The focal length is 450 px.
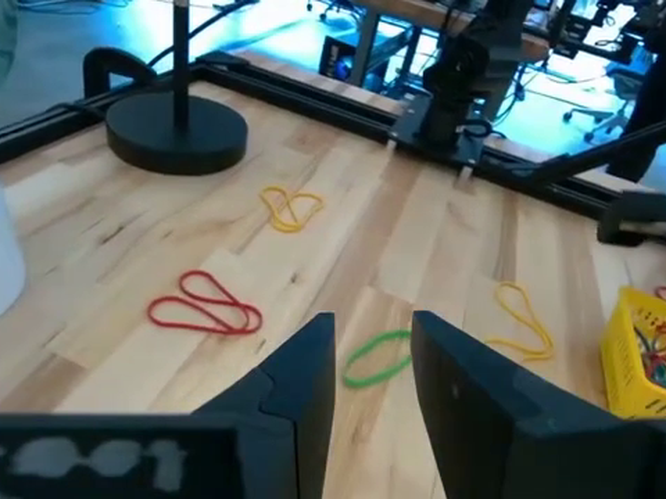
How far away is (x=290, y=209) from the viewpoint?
0.465m

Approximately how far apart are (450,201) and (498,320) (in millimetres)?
193

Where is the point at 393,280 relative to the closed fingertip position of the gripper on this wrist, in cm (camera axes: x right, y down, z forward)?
(4.4, 0.8, 30.2)

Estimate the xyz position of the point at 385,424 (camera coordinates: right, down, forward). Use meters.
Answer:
(0.035, 0.117, 0.296)

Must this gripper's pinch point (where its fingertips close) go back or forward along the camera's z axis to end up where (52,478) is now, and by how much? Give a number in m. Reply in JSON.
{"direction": "back", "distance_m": 0.073}

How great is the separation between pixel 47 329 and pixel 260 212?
0.212 metres

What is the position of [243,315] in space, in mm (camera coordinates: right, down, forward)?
(-68, 50, 344)

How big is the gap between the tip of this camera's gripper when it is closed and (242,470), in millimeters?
75

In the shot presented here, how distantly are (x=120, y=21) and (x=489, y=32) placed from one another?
3675mm

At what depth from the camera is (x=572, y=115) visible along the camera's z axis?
3.705 meters

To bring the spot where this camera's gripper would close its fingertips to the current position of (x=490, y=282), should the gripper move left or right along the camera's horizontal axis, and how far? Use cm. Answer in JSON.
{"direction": "right", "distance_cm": 14.4}

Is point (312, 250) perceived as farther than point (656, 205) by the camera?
Yes

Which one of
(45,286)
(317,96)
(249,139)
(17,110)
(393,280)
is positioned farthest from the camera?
(17,110)

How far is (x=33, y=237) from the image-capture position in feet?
1.184

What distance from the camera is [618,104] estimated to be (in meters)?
3.807

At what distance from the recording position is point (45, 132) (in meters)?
0.463

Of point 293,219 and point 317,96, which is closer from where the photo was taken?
point 293,219

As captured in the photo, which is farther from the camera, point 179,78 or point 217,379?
point 179,78

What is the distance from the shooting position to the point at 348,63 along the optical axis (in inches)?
97.07

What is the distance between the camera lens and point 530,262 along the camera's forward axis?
1.576ft

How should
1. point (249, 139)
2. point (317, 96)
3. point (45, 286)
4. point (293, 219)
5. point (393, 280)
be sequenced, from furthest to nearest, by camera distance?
1. point (317, 96)
2. point (249, 139)
3. point (293, 219)
4. point (393, 280)
5. point (45, 286)

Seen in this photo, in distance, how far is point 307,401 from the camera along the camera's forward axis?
6.4cm

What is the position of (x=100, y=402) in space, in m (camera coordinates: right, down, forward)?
(-0.140, 0.092, 0.269)

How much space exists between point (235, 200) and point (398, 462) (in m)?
0.293

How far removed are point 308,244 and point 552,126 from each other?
11.666ft

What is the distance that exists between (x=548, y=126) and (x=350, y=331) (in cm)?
357.8

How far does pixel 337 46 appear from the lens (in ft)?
8.112
